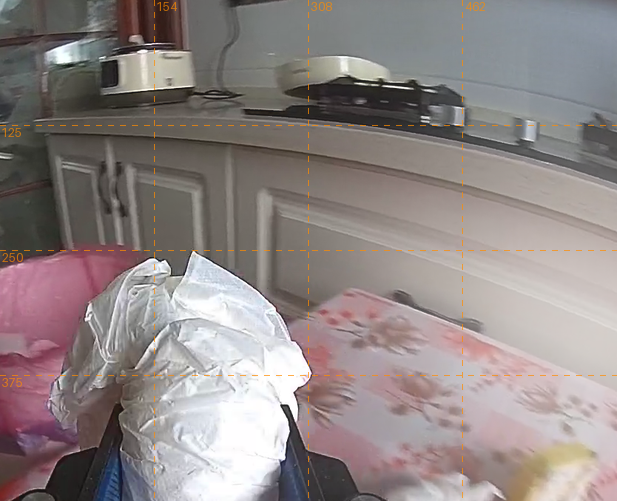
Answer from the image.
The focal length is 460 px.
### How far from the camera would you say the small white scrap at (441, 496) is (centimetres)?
~24.4 cm

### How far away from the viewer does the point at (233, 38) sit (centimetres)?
~136.6 cm

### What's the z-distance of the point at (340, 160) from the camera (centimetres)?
~60.0 cm

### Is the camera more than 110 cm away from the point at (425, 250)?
No

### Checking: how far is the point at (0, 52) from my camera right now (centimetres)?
~109.8 cm

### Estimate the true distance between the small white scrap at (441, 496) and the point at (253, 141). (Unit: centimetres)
~53.9 cm

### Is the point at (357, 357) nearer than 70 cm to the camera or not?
Yes

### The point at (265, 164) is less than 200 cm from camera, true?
Yes

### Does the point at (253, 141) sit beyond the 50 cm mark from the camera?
Yes

